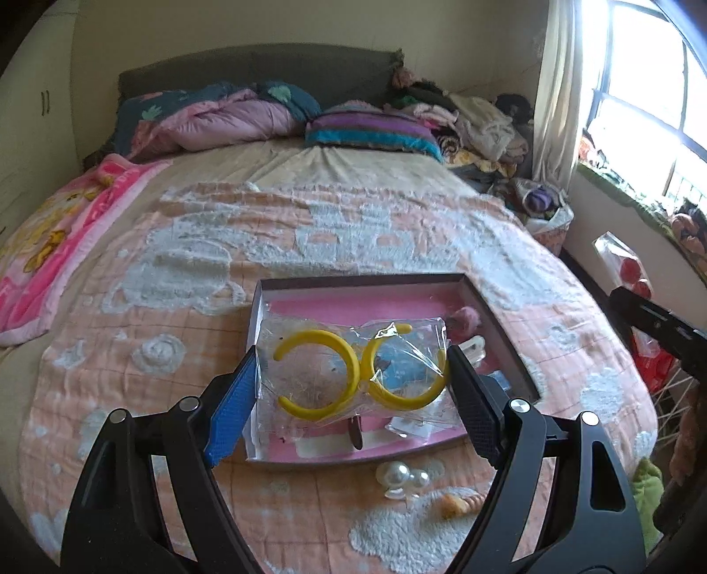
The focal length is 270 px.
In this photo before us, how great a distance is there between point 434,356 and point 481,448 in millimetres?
48

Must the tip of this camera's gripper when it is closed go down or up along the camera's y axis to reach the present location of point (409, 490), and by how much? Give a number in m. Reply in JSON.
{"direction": "down", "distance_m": 0.138}

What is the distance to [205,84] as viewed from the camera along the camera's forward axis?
1.289 m

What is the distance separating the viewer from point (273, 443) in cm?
21.2

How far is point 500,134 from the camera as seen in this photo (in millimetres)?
1350

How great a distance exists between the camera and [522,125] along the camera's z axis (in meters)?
1.424

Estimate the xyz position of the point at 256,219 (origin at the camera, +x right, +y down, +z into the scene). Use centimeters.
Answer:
(-18.8, -12.2, 50.3)

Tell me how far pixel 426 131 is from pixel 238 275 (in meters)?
1.124

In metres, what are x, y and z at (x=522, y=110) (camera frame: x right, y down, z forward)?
(1.252, -1.267, 1.423)

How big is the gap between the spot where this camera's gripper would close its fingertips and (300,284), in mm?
231

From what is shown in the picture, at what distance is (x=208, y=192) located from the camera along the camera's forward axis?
0.586 metres

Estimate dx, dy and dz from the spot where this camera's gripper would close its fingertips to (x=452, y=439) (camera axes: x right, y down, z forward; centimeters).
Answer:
(9.0, 10.8, 7.2)

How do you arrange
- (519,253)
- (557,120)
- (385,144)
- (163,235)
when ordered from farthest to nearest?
(557,120) → (385,144) → (519,253) → (163,235)

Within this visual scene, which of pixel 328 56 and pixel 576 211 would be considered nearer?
pixel 576 211

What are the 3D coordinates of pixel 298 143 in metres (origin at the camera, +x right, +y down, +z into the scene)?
(-0.240, -0.606, 1.071)

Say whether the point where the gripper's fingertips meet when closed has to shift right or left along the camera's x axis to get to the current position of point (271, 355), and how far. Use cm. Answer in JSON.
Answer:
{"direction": "left", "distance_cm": 3.3}

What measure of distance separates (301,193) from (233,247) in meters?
0.235

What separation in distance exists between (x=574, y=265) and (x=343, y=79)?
201.2 cm

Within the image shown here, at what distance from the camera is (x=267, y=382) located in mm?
99

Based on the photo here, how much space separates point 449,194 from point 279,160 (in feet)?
1.874

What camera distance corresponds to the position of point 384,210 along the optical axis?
60.6cm

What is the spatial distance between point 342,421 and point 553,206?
5.341 ft

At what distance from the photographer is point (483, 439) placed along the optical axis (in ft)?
0.216

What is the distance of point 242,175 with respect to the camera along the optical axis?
724 mm

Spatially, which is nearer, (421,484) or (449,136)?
(421,484)

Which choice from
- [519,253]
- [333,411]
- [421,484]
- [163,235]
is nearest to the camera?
[333,411]

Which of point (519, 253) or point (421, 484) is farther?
point (519, 253)
